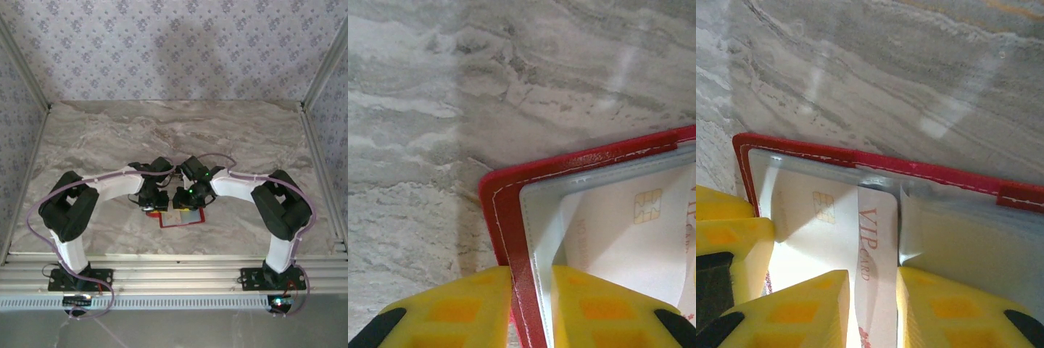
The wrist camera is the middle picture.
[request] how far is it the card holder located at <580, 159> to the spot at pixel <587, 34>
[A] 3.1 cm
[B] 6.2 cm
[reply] [A]
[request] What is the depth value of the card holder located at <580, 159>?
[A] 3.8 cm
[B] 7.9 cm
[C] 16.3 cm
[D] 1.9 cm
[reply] [B]
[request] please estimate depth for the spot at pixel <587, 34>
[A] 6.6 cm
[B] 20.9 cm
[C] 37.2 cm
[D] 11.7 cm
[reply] [A]
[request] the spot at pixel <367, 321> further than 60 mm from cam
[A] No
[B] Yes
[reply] [B]
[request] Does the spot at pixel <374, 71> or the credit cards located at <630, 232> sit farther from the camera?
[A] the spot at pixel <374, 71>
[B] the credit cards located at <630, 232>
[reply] [B]
